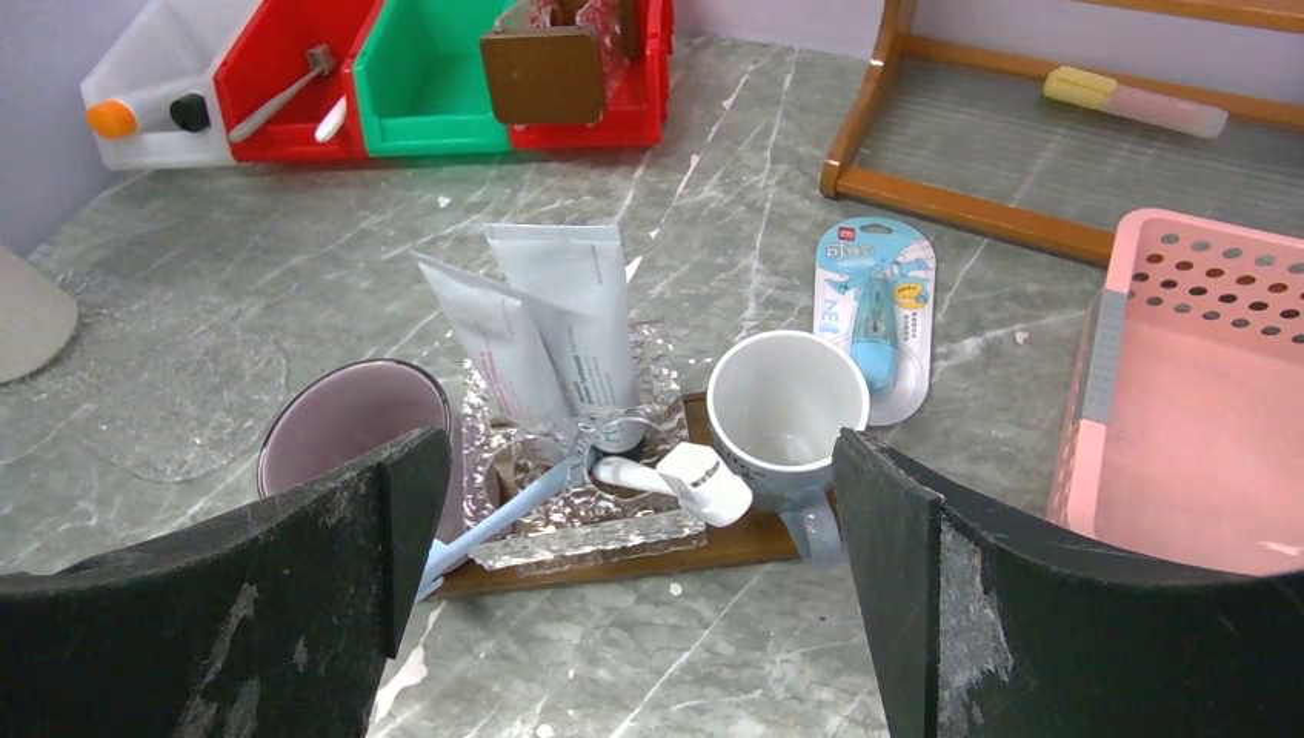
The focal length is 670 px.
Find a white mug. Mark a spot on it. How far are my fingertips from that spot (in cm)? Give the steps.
Where the fingertips would meet: pixel (638, 450), depth ≈ 14.9 cm
White mug: pixel (785, 388), depth ≈ 32.2 cm
Ahead = object depth − fingertip depth = 32.2 − 14.9 = 17.3 cm
Right of the fingertips ≈ 6.4 cm
Down from the fingertips ≈ -0.8 cm
Total distance = √(ahead² + right² + down²) = √(17.3² + 6.4² + (-0.8)²) = 18.5 cm
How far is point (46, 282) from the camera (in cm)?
47.8
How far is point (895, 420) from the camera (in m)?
0.395
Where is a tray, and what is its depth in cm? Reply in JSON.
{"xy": [1180, 472], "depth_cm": 36.2}
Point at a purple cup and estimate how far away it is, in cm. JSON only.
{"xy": [377, 398], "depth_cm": 33.5}
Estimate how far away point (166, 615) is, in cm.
6.6
